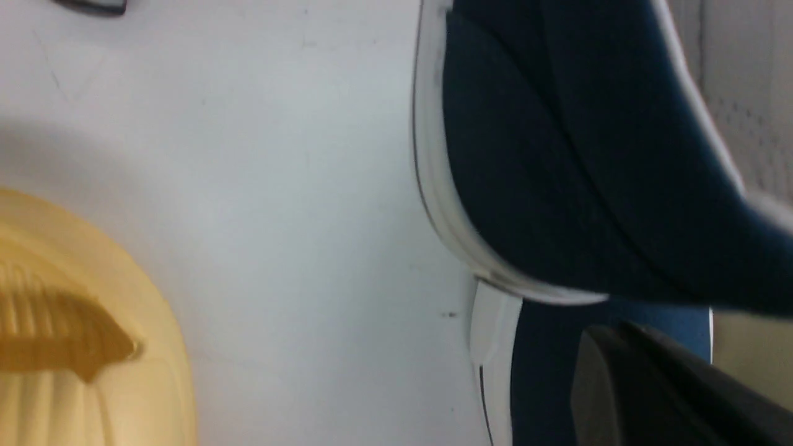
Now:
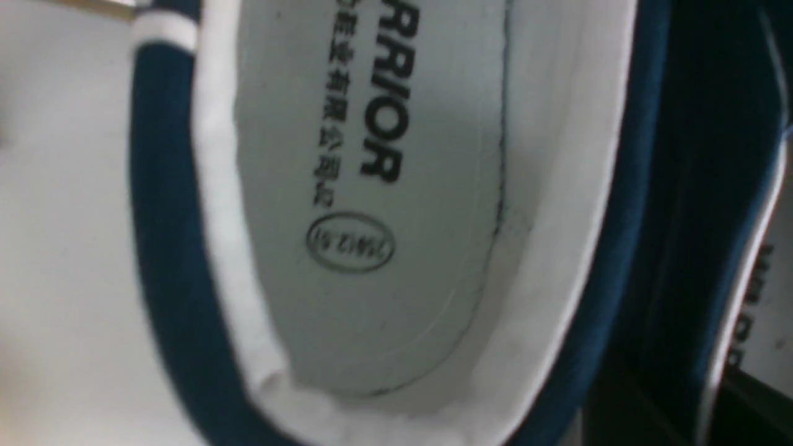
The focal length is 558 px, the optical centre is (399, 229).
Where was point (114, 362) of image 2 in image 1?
[262, 217]
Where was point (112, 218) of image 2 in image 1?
[249, 78]
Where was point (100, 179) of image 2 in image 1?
[235, 38]
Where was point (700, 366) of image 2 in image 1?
on the gripper
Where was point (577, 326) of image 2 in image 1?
moved
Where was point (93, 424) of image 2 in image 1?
[248, 275]
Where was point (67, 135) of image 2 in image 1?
out of view
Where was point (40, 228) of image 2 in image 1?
[182, 86]
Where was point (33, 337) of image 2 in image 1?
[185, 194]
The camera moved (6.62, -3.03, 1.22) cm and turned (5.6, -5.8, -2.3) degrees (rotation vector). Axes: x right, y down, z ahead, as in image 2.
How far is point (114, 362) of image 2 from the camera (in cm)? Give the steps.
Match in image 1: (262, 217)
Lens distortion: small
Without the rotation = (262, 217) rotated by (-5.6, 5.8, 2.3) degrees = (320, 267)
Disparity in x = 320 − 114 = 206 px
Pixels from centre = 320 − 399 = -79 px
Depth = (focal length × move right − pixels from centre × move ahead) ÷ disparity = (558 × 6.62 − (-79) × 1.22) ÷ 206 = (3693.96 − (-96.38)) ÷ 206 = 3790.34 ÷ 206 = 18.4 cm
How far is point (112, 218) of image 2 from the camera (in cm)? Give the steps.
Match in image 1: (249, 78)
Lens distortion: small
Without the rotation = (249, 78) rotated by (-5.6, 5.8, 2.3) degrees = (316, 133)
Disparity in x = 316 − 112 = 204 px
Pixels from centre = 316 − 399 = -83 px
Depth = (focal length × move right − pixels from centre × move ahead) ÷ disparity = (558 × 6.62 − (-83) × 1.22) ÷ 204 = (3693.96 − (-101.26)) ÷ 204 = 3795.22 ÷ 204 = 18.6 cm
